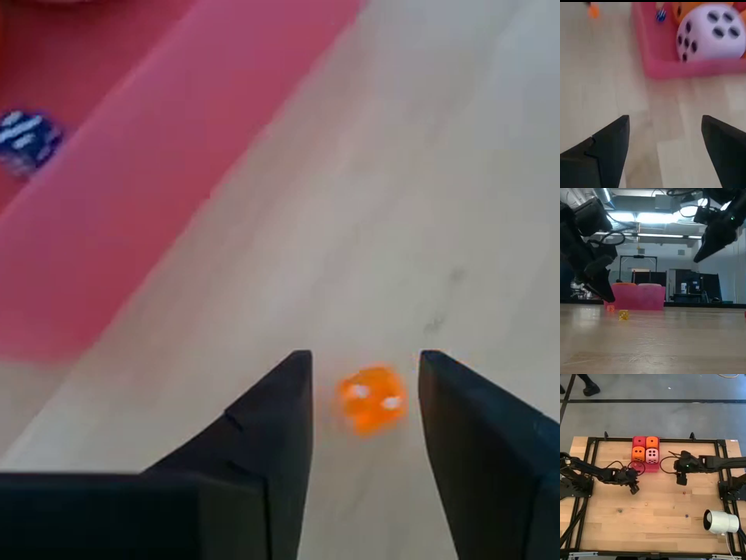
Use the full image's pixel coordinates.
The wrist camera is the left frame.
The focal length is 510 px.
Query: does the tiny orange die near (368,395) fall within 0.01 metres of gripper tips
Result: no
